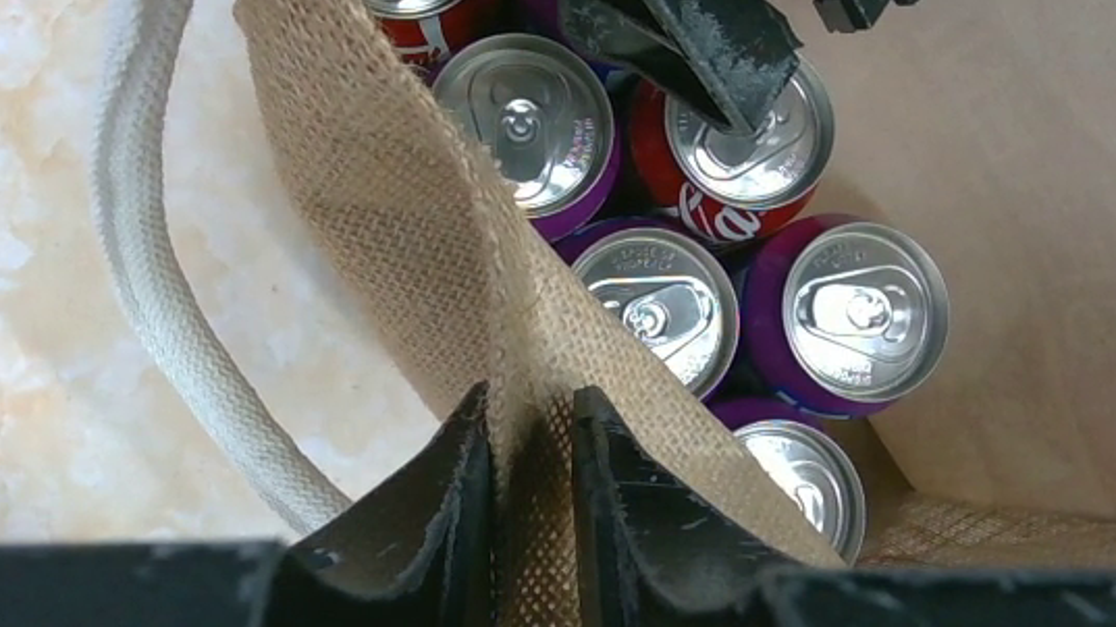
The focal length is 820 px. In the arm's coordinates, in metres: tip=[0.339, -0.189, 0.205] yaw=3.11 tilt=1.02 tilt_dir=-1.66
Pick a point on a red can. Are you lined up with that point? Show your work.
Red can: pixel (774, 154)
Going straight down, the gripper lands at: (539, 408)
Offset right in the image ≈ 0.076 m
Offset up in the image ≈ 0.076 m
Image right, in the arm's axes = (cos(yaw), sin(yaw)) = (cos(3.11), sin(3.11)) = (-1.000, 0.032)
Image up, in the arm's axes = (-sin(yaw), cos(yaw)) = (-0.032, -1.000)
Move = offset right × image right + offset up × image up = 0.076 × (-1.000, 0.032) + 0.076 × (-0.032, -1.000) = (-0.078, -0.074) m
Target = tip + move = (0.339, -0.189) + (-0.078, -0.074) = (0.261, -0.263) m
Distance to move = √((-0.078)² + (-0.074)²) = 0.108 m
Lined up (within 0.02 m)? 0.108 ≥ 0.02, so no
